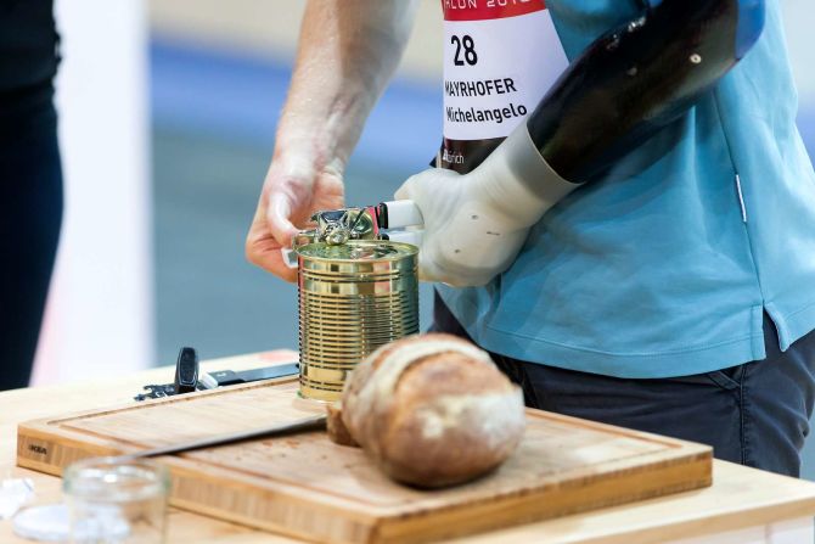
> How far back from the lens is the can lid (feet)? Use a full sentence.
As far as I can tell, the can lid is 5.9 ft from the camera.
> Find which of the loaf of bread and the white prosthetic hand at (483, 211) lies farther from the camera. Use a full sentence.
Of the two, the loaf of bread and the white prosthetic hand at (483, 211), the farther is the white prosthetic hand.
> Compared to 0.1 ft, is the white prosthetic hand at (483, 211) wider? Answer yes or no.
Yes
> Is the width of the loaf of bread above 0.22 ft? Answer yes or no.
Yes
> longest dimension the can lid
[feet] Use a full sentence.
The longest measurement of the can lid is around 0.3 ft.
